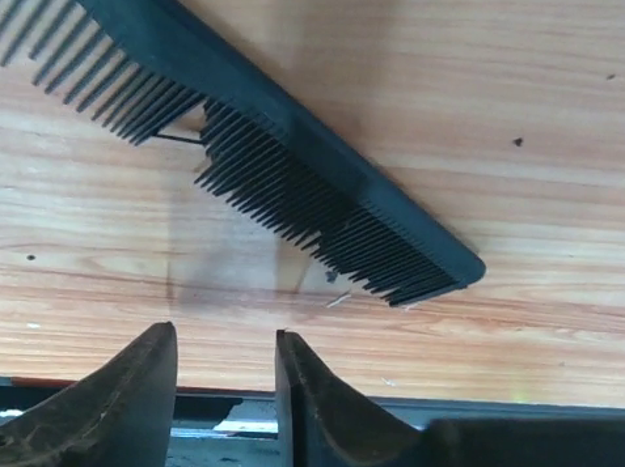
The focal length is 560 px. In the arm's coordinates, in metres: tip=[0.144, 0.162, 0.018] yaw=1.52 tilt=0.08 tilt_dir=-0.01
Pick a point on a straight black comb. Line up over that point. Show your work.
Straight black comb: at (138, 62)
Going straight down, the gripper lands at: (224, 308)
Error right in the image ≈ -0.010 m
Error up in the image ≈ 0.079 m
Image right, in the arm's axes = (cos(yaw), sin(yaw)) = (cos(1.52), sin(1.52)) = (0.051, 0.999)
Image up, in the arm's axes = (-sin(yaw), cos(yaw)) = (-0.999, 0.051)
Move = error right × image right + error up × image up = -0.010 × (0.051, 0.999) + 0.079 × (-0.999, 0.051) = (-0.079, -0.006) m
New position = tip + move = (0.144, 0.162) + (-0.079, -0.006) = (0.065, 0.156) m
Distance to move = √((-0.079)² + (-0.006)²) = 0.079 m
Lined up to begin with (within 0.02 m)? 0.079 ≥ 0.02, so no
